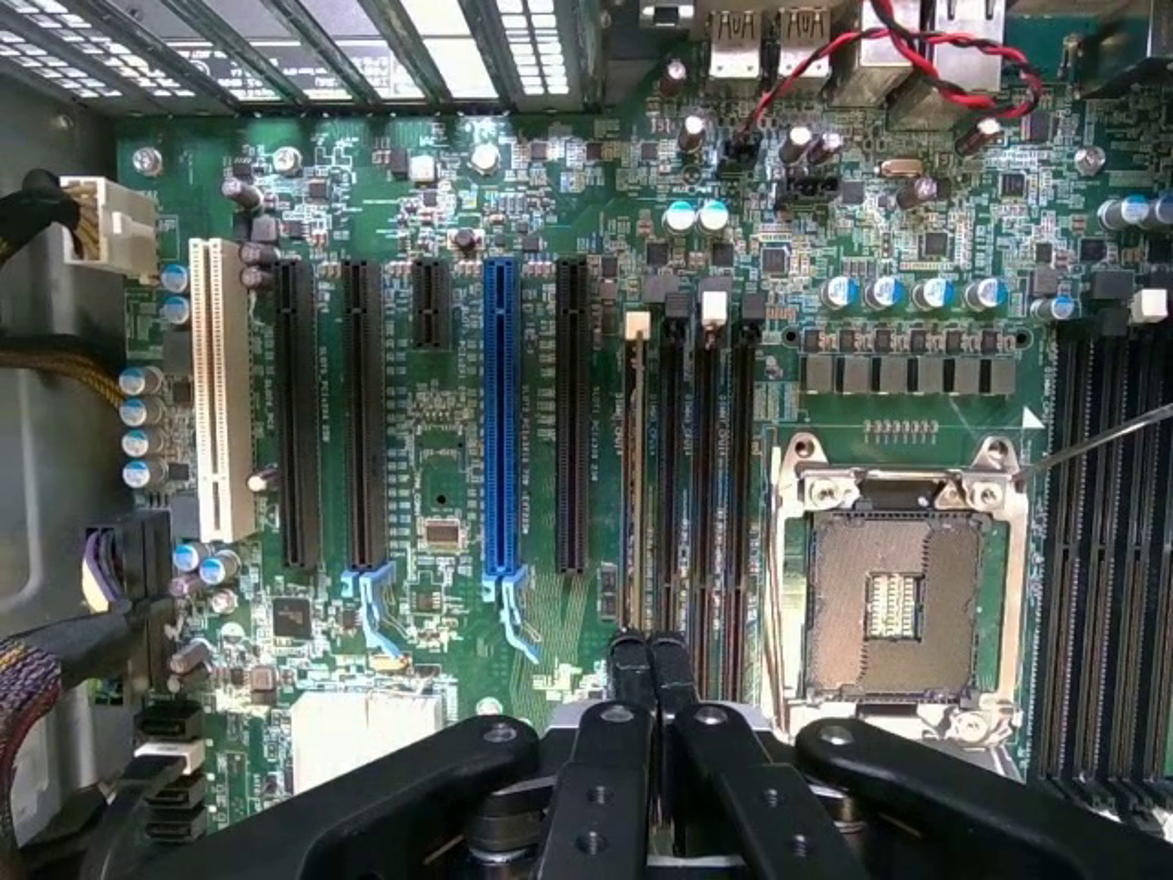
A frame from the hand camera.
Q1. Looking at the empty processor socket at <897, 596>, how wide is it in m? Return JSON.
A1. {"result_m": 0.049}

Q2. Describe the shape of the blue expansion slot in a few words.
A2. long, narrow rectangle

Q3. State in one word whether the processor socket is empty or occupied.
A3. empty

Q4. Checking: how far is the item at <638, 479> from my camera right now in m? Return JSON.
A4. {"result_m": 0.211}

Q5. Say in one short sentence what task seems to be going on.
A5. A gripper is working at the memory slots on a computer motherboard, apparently handling a memory module.

